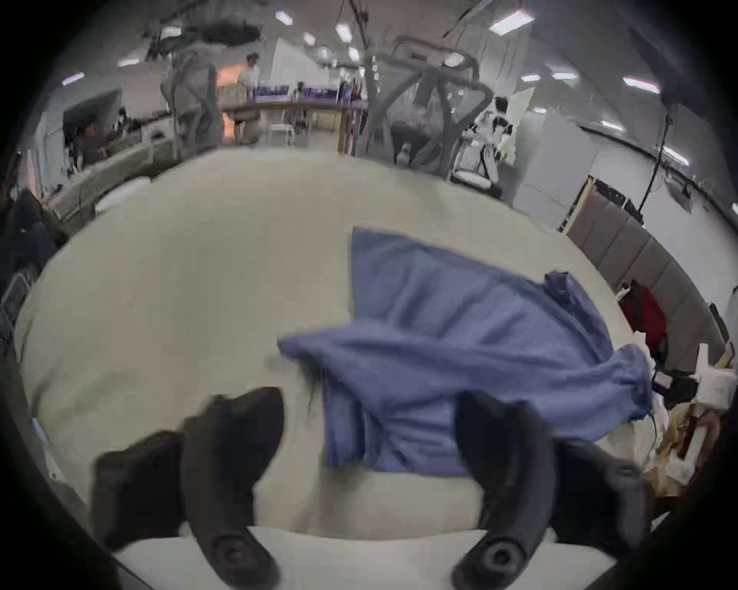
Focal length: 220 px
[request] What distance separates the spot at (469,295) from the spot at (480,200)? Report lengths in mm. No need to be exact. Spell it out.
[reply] Seven hundred sixteen millimetres.
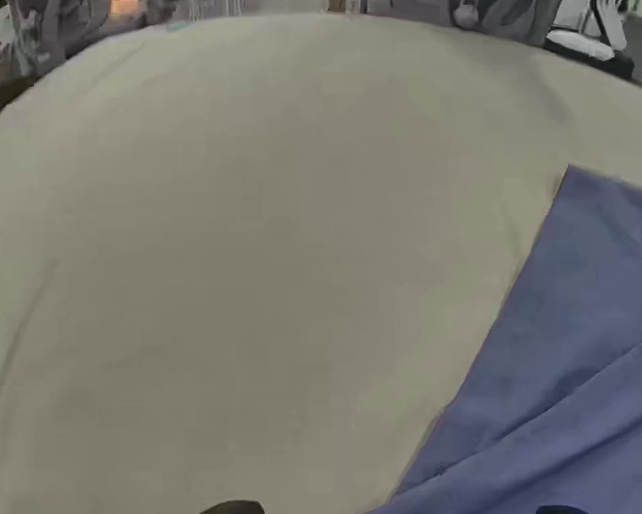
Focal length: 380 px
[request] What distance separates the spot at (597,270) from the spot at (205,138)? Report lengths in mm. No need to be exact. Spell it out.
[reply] Three hundred forty-four millimetres.
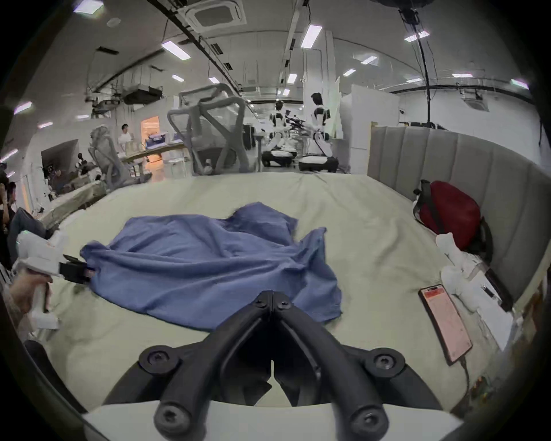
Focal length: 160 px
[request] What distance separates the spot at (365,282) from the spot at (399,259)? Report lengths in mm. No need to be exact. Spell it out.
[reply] One hundred twenty-three millimetres.
